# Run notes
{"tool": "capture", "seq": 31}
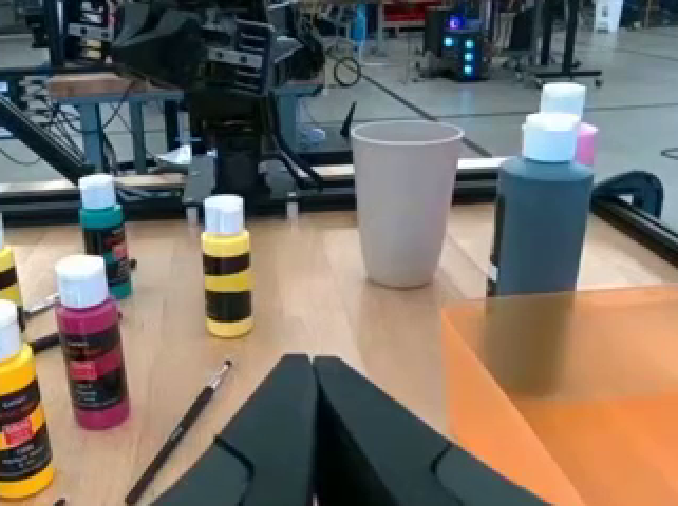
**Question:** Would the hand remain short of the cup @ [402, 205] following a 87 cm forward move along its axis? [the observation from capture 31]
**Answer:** no

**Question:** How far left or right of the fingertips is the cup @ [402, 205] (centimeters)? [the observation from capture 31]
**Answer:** right 10.3 cm

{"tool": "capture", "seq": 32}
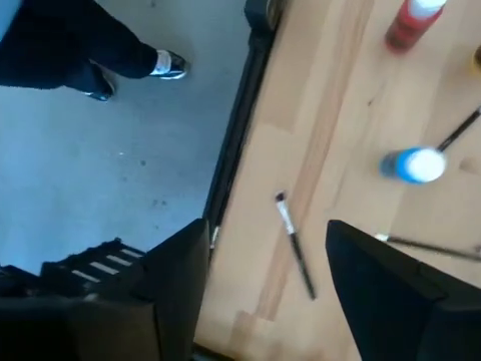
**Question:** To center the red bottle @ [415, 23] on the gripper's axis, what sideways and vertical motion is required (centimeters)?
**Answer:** right 14.8 cm, then up 8.4 cm

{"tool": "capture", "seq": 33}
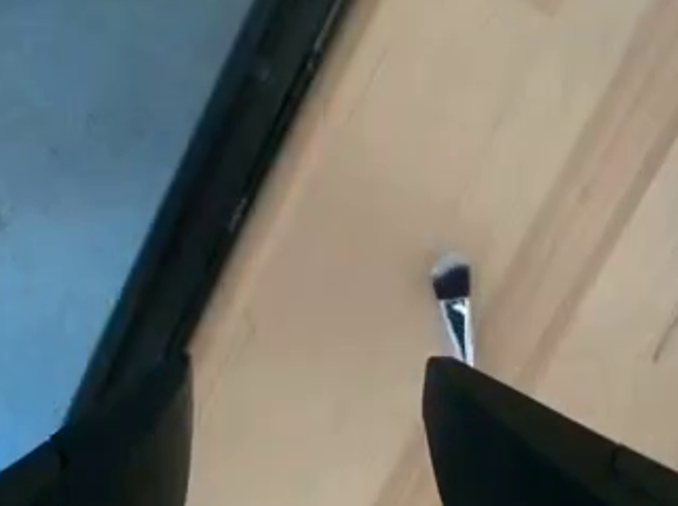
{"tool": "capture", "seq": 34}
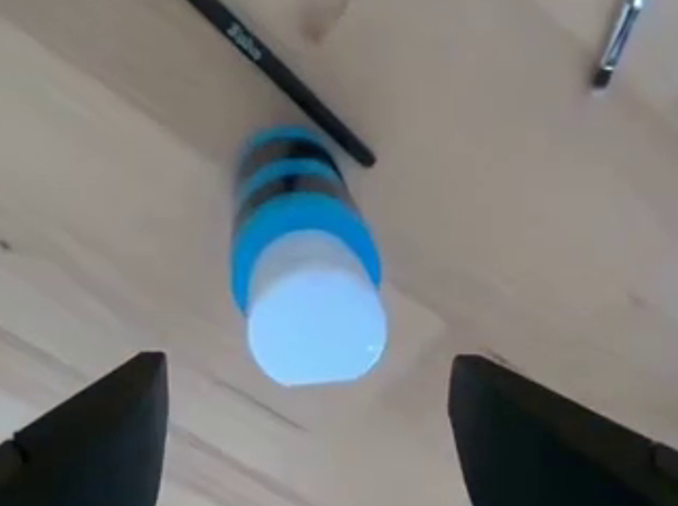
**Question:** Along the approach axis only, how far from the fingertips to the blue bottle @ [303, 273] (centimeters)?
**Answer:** about 2.3 cm

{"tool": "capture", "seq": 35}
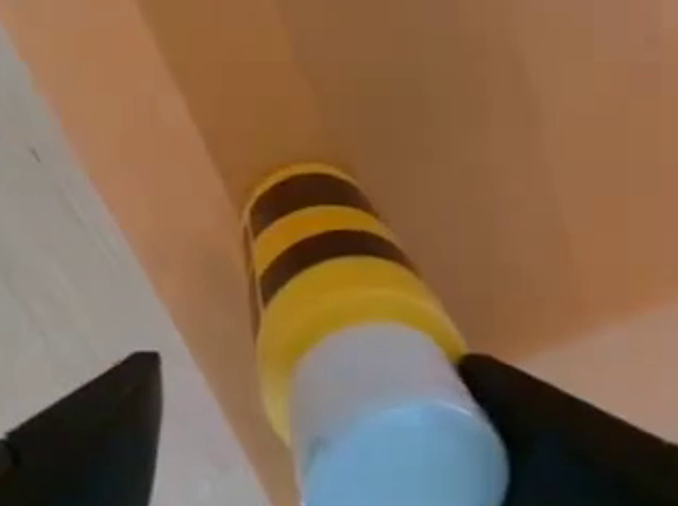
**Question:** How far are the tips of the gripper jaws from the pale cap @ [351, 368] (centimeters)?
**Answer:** about 1.9 cm

